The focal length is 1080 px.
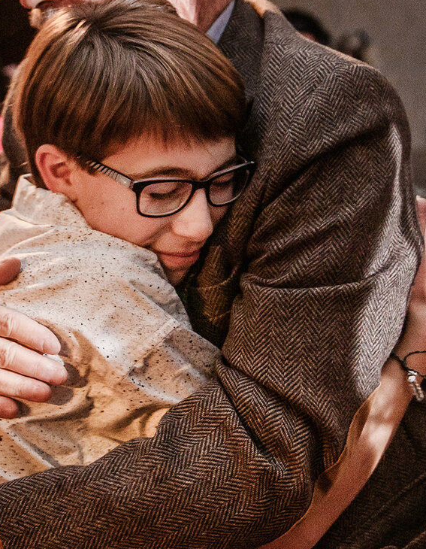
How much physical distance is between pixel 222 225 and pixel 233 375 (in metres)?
0.18

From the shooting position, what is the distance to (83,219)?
3.48ft

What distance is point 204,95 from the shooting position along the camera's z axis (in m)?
1.01

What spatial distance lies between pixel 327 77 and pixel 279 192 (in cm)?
12

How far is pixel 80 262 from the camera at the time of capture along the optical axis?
3.32 ft

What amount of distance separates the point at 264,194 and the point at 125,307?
0.18m

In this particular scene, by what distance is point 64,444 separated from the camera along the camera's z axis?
3.39ft

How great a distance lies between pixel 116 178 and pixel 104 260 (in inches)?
3.4

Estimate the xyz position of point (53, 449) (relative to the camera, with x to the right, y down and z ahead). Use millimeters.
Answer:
(-154, 169, 1038)

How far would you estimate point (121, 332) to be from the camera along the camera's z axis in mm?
976

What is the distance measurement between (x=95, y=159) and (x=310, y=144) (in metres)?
0.21

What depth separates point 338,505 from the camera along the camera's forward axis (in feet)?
3.53

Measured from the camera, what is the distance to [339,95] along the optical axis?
1038 mm

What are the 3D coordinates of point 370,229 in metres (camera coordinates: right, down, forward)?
(0.15, -0.04, 1.02)

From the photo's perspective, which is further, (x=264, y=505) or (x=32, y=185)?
(x=32, y=185)

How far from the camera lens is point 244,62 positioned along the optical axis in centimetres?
117

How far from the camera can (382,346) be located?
3.40 ft

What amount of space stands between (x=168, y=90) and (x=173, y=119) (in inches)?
1.1

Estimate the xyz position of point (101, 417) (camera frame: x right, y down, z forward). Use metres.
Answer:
(-0.11, 0.14, 1.02)

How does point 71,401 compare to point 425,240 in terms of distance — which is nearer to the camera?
point 71,401
